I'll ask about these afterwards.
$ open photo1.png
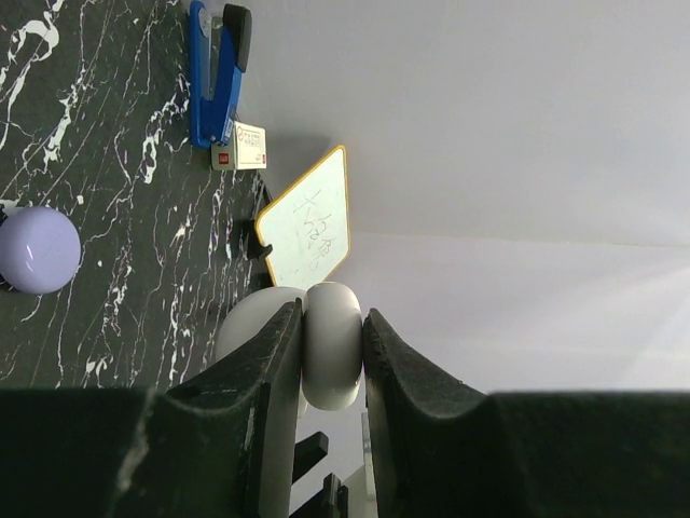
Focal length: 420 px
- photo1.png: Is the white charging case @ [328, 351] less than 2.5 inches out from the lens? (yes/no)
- No
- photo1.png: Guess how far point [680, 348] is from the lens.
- 31.4 inches
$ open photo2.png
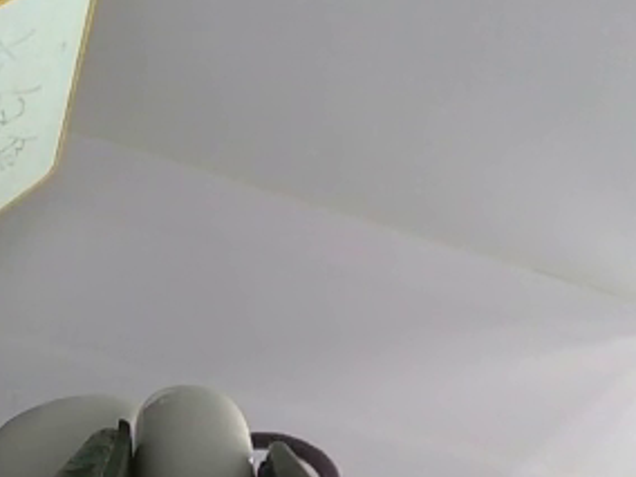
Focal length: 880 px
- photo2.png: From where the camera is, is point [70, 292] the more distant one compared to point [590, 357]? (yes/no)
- No
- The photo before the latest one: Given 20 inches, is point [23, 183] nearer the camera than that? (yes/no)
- Yes
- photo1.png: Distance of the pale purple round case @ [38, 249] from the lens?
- 8.9 inches
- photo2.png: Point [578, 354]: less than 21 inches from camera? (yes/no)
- No
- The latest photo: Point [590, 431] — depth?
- 40.7 inches
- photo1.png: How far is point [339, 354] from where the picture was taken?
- 5.1 inches
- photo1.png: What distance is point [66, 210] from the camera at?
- 10.7 inches
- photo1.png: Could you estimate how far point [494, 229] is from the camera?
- 35.3 inches
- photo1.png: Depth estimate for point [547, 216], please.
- 32.9 inches
